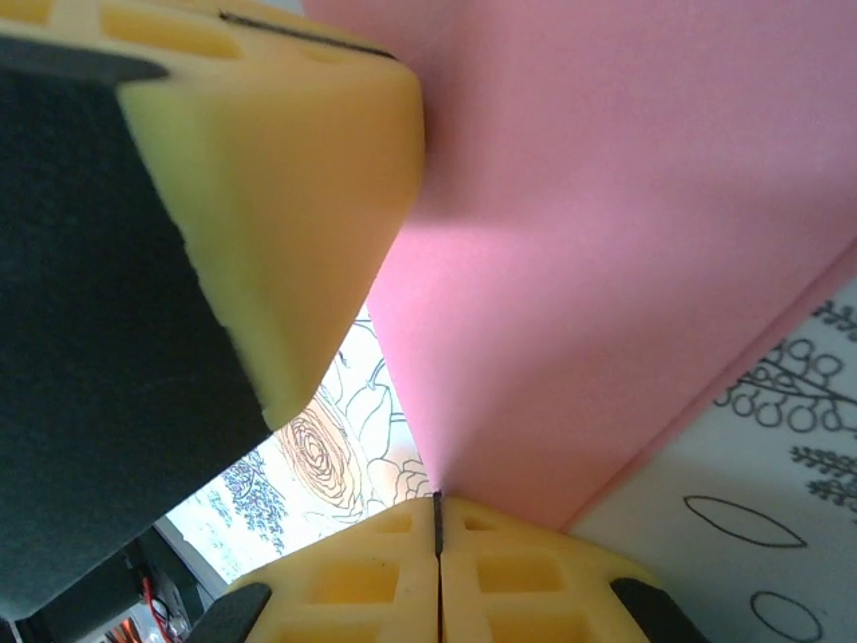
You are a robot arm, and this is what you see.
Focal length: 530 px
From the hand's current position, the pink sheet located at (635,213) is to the right.
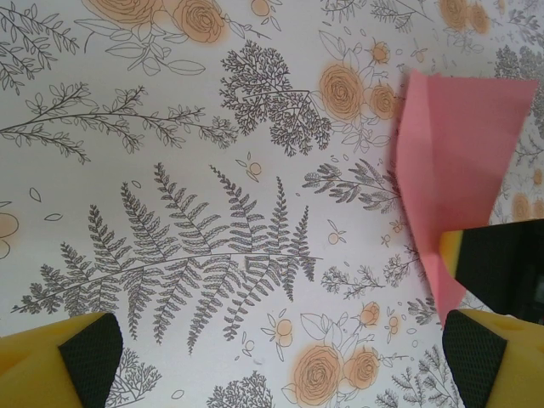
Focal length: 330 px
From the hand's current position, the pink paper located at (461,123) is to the right.
